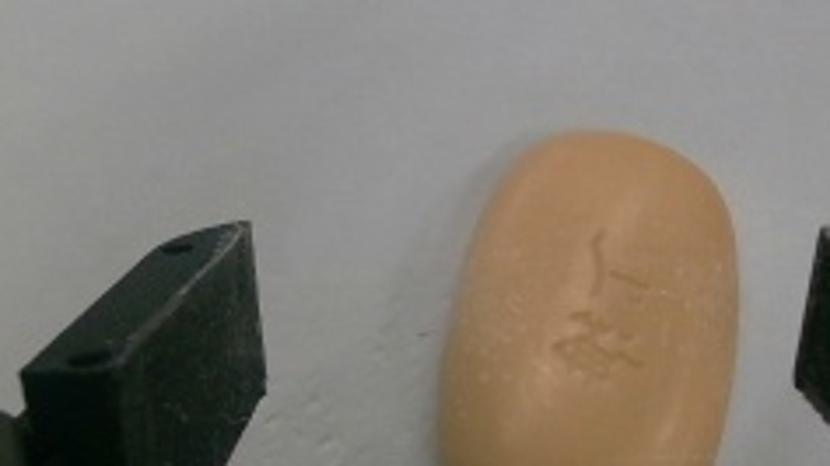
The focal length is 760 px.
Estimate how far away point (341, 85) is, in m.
0.189
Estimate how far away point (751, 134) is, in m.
0.193
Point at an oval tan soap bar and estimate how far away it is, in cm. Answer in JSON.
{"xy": [590, 359], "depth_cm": 14.2}
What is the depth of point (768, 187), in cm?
18.8
